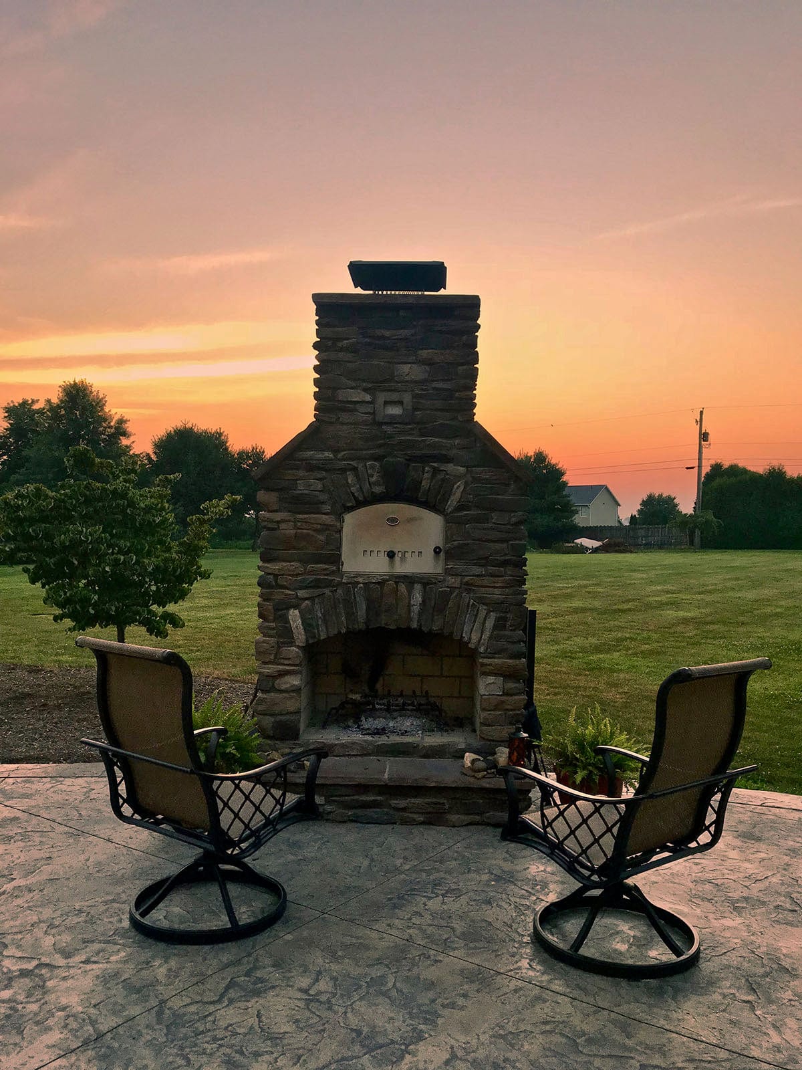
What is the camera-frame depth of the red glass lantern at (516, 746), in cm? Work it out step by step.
Opposite edges: (520, 730), (516, 766)
Physical span across the line of sight ≈ 26.6 cm
Apparent span = √((520 - 516)² + (766 - 730)²) = 36 px
Focal length ≈ 790 px
Distance from the camera = focal length · physical span / apparent span = 790 · 26.6 / 36 = 583.7 cm
